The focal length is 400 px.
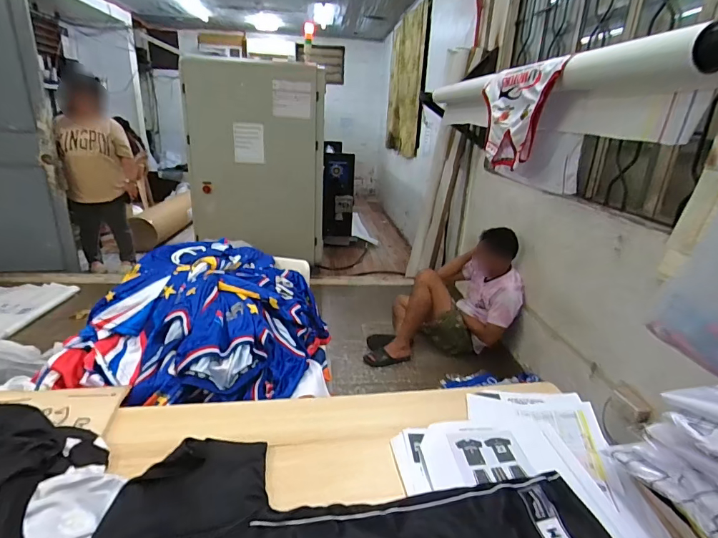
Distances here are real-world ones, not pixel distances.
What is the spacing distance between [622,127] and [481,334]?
53.83 inches

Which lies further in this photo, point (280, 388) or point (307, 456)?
point (280, 388)

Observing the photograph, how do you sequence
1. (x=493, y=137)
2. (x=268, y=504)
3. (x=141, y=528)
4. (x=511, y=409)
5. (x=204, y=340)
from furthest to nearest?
1. (x=493, y=137)
2. (x=204, y=340)
3. (x=511, y=409)
4. (x=268, y=504)
5. (x=141, y=528)

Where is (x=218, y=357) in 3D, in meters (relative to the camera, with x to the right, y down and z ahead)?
(-0.283, 0.178, 0.816)

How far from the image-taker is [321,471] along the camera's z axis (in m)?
0.60

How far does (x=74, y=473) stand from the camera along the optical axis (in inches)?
21.30

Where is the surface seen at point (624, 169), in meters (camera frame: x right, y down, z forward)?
(1.040, -0.390, 1.584)

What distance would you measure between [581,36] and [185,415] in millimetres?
2250

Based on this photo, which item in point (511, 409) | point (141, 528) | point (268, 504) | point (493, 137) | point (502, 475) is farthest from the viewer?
point (493, 137)

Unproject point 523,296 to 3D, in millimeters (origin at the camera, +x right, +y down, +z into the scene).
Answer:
(845, 142, 2084)

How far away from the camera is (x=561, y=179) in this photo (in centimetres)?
129.7

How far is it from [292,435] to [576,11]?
2.28 m

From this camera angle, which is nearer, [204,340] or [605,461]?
[605,461]

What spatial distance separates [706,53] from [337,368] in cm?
179.0

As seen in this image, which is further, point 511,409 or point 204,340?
point 204,340

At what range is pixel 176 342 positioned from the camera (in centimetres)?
82.3

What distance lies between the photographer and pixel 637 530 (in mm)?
549

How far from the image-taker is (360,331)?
2.47m

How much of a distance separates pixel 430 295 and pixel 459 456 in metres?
1.49

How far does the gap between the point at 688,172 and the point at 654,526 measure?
1.17 meters

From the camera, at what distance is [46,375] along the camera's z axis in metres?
0.83

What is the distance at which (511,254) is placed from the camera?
2180mm

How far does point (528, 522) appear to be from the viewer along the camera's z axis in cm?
53.1
